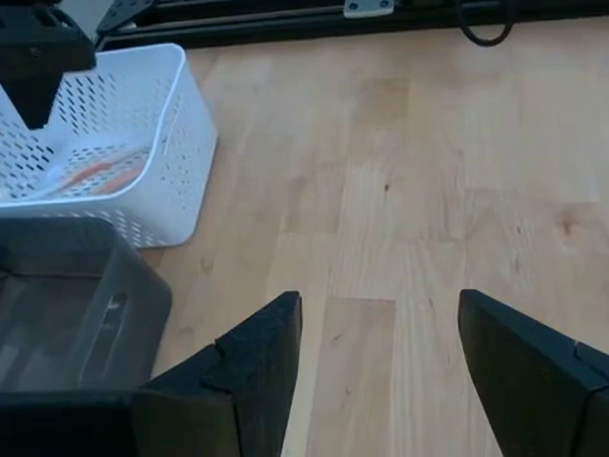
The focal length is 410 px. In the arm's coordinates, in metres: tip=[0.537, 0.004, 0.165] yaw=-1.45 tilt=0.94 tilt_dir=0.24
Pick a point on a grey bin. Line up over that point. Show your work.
Grey bin: at (45, 316)
Where the gripper would land: (401, 411)
Error right in the image ≈ -0.275 m
Error up in the image ≈ 0.078 m
Image right, in the arm's axes = (cos(yaw), sin(yaw)) = (cos(-1.45), sin(-1.45)) = (0.121, -0.993)
Image up, in the arm's axes = (-sin(yaw), cos(yaw)) = (0.993, 0.121)
Move = error right × image right + error up × image up = -0.275 × (0.121, -0.993) + 0.078 × (0.993, 0.121) = (0.044, 0.283) m
New position = tip + move = (0.537, 0.004) + (0.044, 0.283) = (0.581, 0.287) m
Distance to move = √(0.044² + 0.283²) = 0.286 m
Lined up to begin with (within 0.02 m)? 0.286 ≥ 0.02, so no
